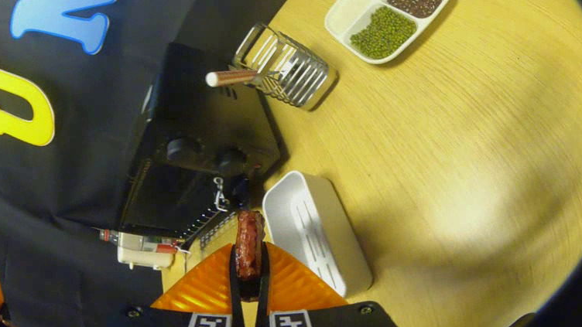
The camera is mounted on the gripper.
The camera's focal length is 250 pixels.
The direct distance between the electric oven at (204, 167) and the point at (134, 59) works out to 39.1 centimetres.
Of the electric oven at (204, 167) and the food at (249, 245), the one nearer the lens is the food.
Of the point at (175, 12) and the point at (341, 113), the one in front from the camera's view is the point at (341, 113).
